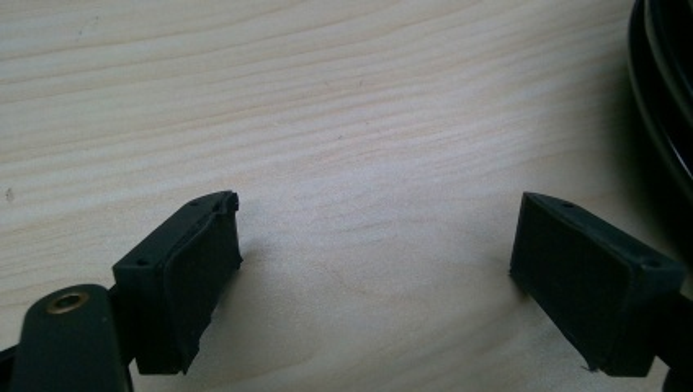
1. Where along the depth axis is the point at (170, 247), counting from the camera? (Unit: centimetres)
6.7cm.
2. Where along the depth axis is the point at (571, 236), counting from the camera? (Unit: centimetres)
7.2cm.
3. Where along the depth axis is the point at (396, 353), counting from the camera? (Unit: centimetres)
9.3cm.
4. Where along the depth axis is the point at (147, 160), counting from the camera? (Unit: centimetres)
12.2cm.
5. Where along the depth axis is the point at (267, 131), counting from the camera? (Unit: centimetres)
12.8cm.
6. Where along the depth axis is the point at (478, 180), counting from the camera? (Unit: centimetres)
11.8cm.
